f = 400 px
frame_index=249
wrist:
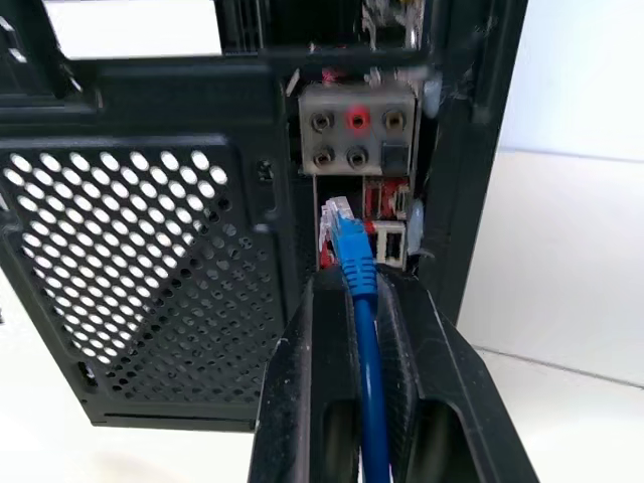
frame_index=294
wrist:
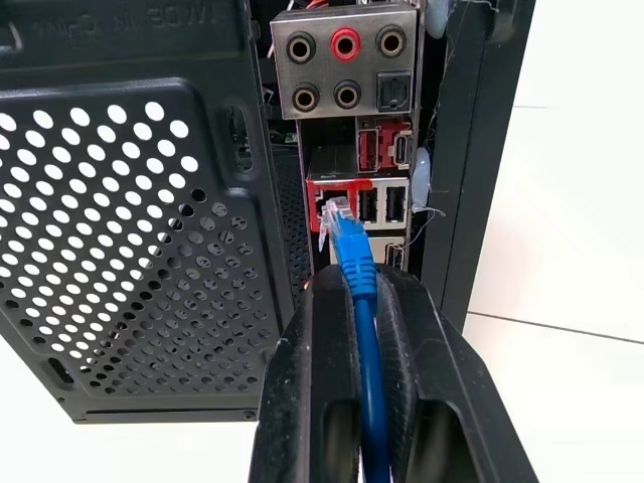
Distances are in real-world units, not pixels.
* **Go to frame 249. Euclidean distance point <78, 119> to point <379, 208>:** 103 millimeters
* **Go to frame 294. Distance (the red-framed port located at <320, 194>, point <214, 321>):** 72 millimeters
